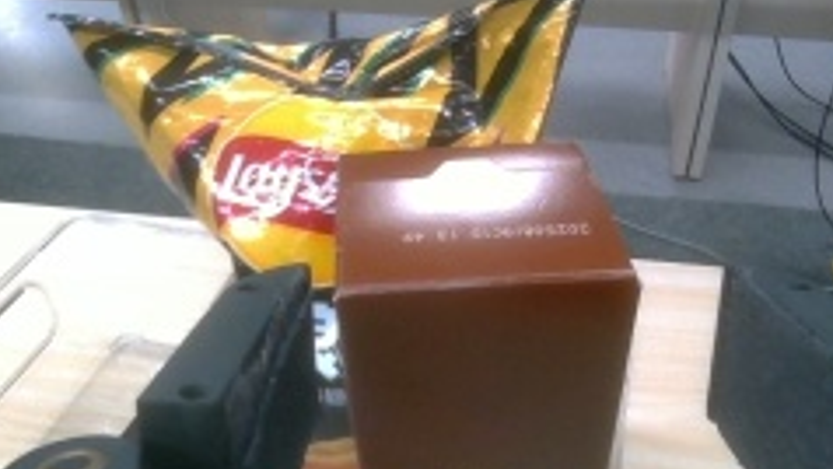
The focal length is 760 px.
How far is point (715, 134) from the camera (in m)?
1.79
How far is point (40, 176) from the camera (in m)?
1.66
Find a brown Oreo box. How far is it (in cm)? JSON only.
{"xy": [488, 295], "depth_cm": 12.9}
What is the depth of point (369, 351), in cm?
13.5
